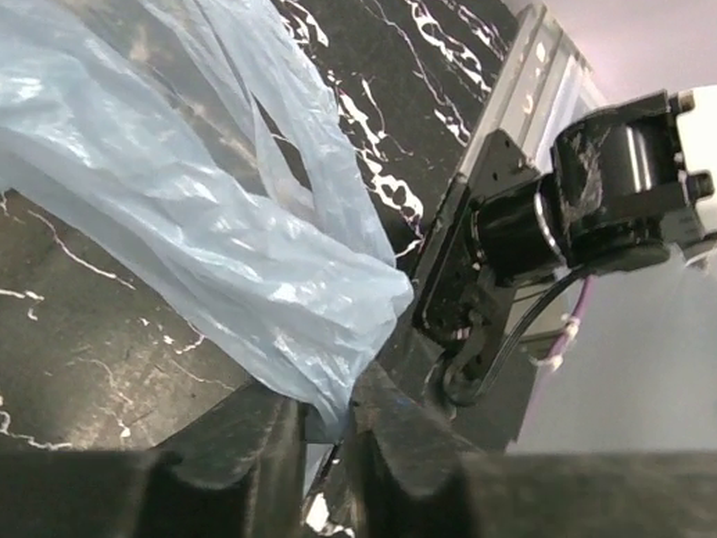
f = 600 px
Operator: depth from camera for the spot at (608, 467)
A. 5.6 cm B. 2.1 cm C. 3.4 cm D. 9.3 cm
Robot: C
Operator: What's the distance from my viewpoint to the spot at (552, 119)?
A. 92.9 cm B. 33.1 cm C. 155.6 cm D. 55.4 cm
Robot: D
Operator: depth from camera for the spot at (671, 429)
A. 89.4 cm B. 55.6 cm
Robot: B
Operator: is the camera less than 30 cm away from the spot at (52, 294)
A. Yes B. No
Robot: A
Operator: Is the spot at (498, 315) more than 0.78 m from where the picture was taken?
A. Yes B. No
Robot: B
